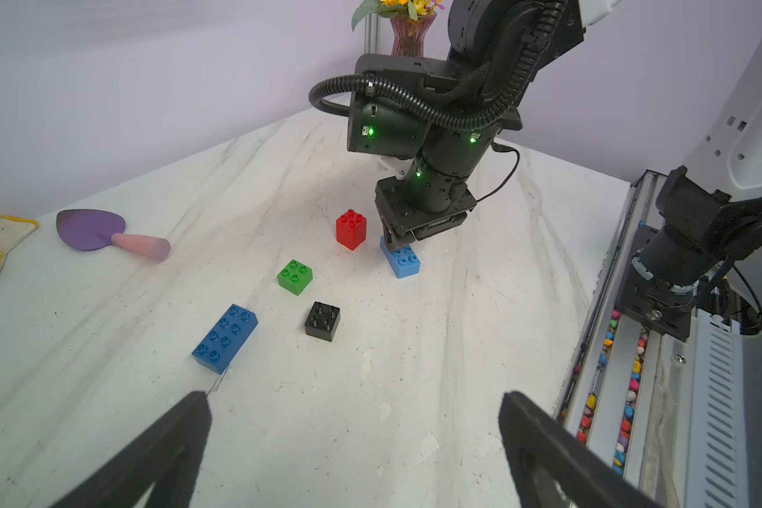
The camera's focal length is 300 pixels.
How far is the green brick seen at x=297, y=274 from the end of the gripper fingers?
29.7 cm.
is the blue lego brick seen at x=214, y=353 left of the jaws
Yes.
Teleop check — nudging the hand 36 cm forward, would it still be short of the blue lego brick seen at x=214, y=353?
No.
